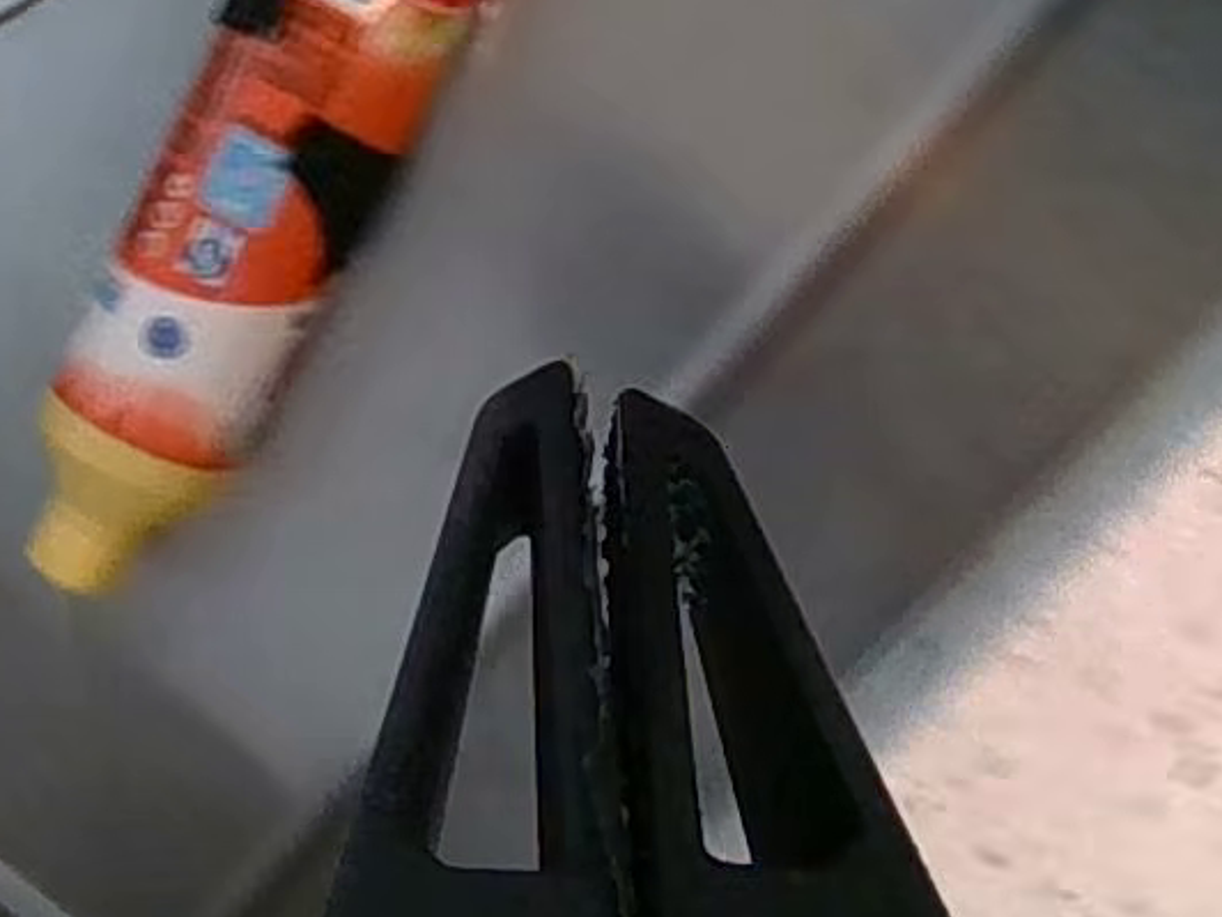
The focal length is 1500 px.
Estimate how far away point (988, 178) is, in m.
0.353
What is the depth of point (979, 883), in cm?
20.5
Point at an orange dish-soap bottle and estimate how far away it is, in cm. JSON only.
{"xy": [345, 14], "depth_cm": 34.7}
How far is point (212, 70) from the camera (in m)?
0.360
